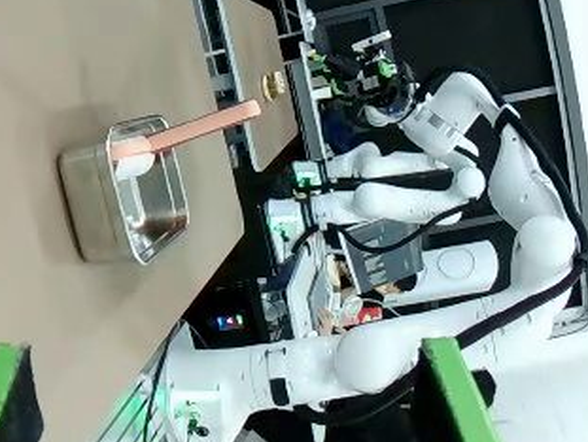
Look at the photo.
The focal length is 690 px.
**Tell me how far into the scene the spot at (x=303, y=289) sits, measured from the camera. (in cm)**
228.9 cm.

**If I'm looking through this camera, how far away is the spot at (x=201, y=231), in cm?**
96.9 cm.

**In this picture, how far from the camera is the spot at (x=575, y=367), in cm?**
399.5 cm.

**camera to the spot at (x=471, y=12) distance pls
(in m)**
3.889 m.

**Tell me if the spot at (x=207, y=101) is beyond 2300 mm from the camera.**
No.

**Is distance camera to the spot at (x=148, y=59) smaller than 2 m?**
Yes.

